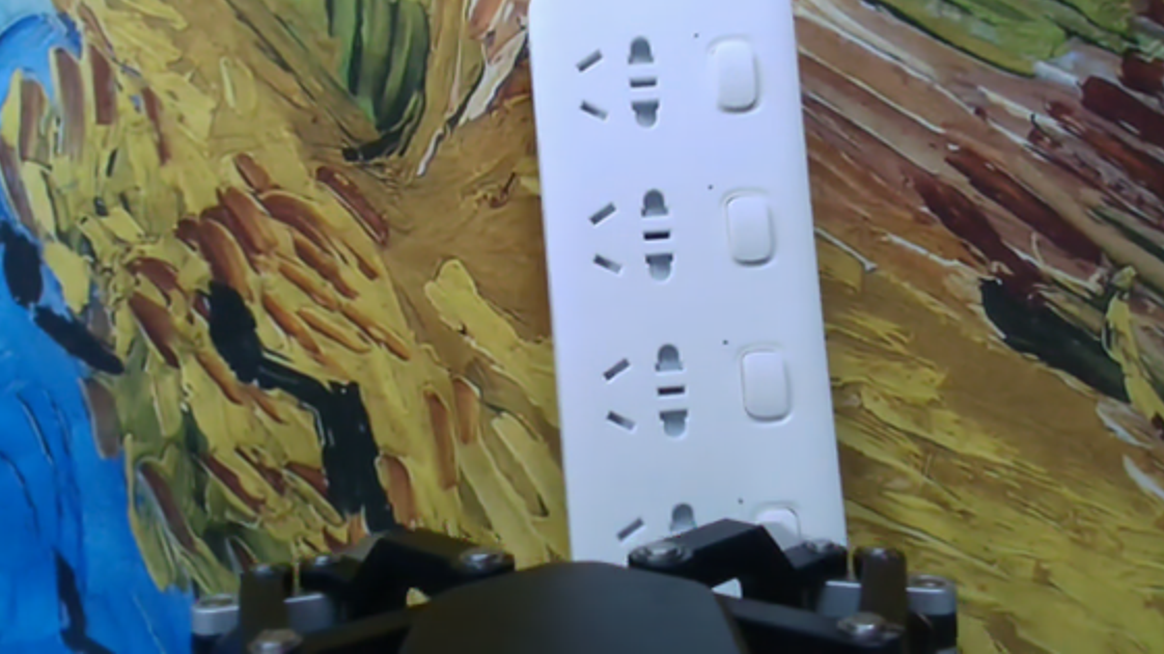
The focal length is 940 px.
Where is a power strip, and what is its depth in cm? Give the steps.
Pixel: (675, 239)
Edges: (548, 270), (815, 248)
Size in pixels = sqrt((815 - 548)**2 + (270 - 248)**2) = 268 px
Actual size ~ 7.2 cm
Distance from the camera = focal length * actual size / size in pixels = 940 * 7.2 / 268 = 25.3 cm
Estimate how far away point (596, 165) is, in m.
0.253
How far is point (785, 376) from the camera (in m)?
0.250
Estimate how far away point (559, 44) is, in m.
0.255
